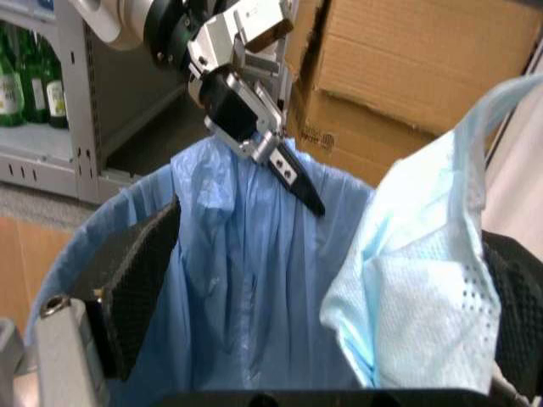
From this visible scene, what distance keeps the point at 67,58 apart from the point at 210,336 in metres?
0.641

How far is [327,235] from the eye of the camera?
26.6cm

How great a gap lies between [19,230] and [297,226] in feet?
2.495

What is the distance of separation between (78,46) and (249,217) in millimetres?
613

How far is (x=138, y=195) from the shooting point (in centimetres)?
21.3

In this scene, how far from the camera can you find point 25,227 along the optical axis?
2.221 feet

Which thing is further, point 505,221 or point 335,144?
point 335,144

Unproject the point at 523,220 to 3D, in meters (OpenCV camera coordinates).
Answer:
(0.359, 0.016, 0.386)

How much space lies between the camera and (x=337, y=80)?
20.22 inches

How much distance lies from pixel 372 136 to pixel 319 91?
12.8 centimetres

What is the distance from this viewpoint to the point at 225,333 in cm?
28.1

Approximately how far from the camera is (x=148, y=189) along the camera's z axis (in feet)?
0.722

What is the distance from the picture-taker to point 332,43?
0.501 metres

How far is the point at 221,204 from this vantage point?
234 mm

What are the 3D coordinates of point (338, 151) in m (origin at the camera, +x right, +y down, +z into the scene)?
(0.145, -0.086, 0.582)

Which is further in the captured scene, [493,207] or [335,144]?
[335,144]

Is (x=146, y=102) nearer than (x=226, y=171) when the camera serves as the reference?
No
